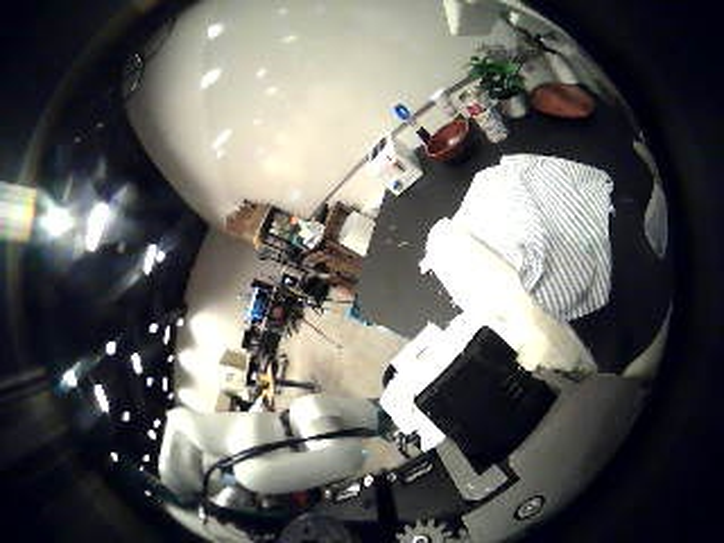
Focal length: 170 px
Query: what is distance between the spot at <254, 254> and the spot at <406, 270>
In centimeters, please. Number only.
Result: 611.0
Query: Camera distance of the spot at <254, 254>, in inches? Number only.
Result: 209.2
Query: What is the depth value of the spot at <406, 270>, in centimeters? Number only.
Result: 53.5
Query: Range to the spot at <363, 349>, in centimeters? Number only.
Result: 170.8
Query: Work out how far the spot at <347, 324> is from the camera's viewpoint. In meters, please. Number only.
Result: 2.152
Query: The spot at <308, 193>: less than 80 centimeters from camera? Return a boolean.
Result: False
